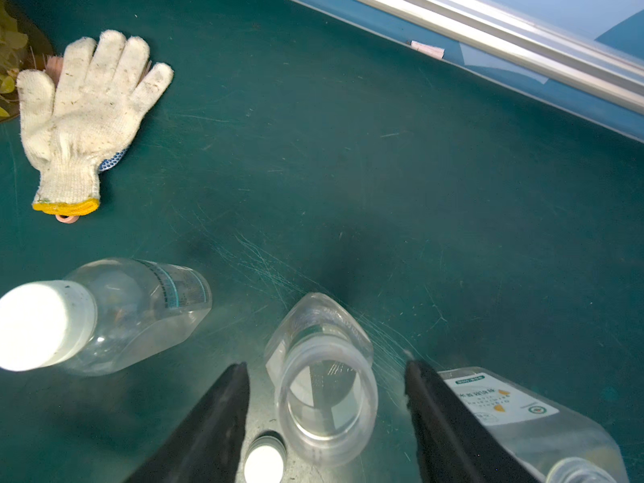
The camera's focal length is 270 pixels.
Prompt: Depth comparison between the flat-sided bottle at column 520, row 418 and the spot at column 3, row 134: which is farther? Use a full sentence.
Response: Out of the flat-sided bottle at column 520, row 418 and the spot at column 3, row 134, the one further from the camera is the spot at column 3, row 134.

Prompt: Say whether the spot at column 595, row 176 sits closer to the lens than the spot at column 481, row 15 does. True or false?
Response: false

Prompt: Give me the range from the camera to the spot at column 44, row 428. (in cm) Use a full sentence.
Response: Measured from the camera, the spot at column 44, row 428 is 27.2 centimetres away.

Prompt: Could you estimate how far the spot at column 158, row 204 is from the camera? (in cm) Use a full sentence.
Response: The camera sees the spot at column 158, row 204 at a depth of 31.2 centimetres.

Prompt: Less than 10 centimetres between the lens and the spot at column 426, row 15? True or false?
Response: false

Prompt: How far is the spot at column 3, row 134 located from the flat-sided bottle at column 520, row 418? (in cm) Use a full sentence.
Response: The flat-sided bottle at column 520, row 418 lies at a distance from the spot at column 3, row 134 of about 56.8 centimetres.

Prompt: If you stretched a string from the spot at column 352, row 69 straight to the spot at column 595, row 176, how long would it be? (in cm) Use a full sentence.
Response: The spot at column 595, row 176 lies at a distance from the spot at column 352, row 69 of about 35.6 centimetres.

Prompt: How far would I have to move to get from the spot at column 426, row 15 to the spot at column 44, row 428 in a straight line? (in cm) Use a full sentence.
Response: Taking depth into account, the spot at column 426, row 15 and the spot at column 44, row 428 are 56.9 centimetres apart.

